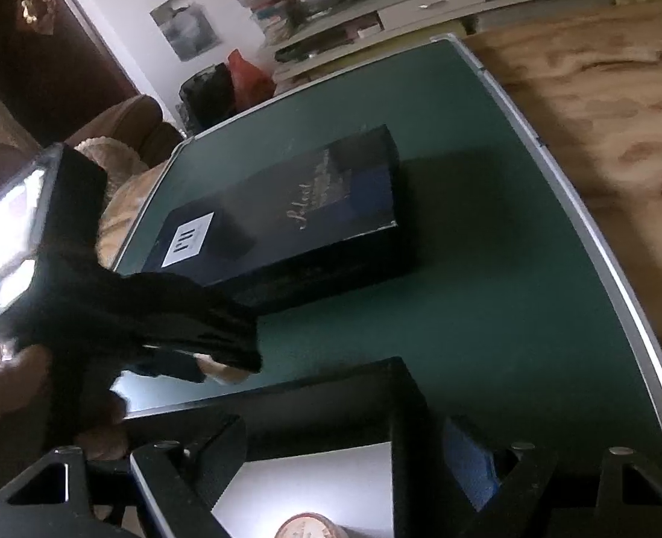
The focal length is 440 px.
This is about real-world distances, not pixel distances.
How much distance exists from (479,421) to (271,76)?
80.07 inches

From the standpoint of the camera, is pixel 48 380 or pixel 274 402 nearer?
pixel 48 380

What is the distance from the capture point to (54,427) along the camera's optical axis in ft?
0.53

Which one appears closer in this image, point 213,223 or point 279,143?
point 213,223

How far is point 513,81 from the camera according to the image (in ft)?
1.68

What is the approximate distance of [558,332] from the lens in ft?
0.82

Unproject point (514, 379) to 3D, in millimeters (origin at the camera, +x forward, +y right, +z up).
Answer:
(242, 107, -63)

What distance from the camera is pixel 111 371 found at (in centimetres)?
19.8

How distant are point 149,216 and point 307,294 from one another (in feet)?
1.36

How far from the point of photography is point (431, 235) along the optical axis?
357 millimetres

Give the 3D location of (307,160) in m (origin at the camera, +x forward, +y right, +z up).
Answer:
(0.431, -0.023, 0.106)

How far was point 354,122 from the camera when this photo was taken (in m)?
0.56

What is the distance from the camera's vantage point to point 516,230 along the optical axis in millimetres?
320

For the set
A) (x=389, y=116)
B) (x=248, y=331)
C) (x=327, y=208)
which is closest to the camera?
(x=248, y=331)

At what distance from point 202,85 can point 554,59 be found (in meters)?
1.78

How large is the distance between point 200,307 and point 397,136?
1.173ft

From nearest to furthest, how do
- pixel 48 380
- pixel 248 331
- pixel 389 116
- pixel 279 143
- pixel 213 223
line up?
1. pixel 48 380
2. pixel 248 331
3. pixel 213 223
4. pixel 389 116
5. pixel 279 143

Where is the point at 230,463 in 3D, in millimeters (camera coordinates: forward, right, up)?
(117, -29, -54)

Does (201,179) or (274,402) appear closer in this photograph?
(274,402)

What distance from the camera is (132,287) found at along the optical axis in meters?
0.19

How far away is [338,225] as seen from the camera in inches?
13.12

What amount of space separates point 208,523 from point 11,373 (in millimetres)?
142

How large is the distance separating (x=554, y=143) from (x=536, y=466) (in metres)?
0.40
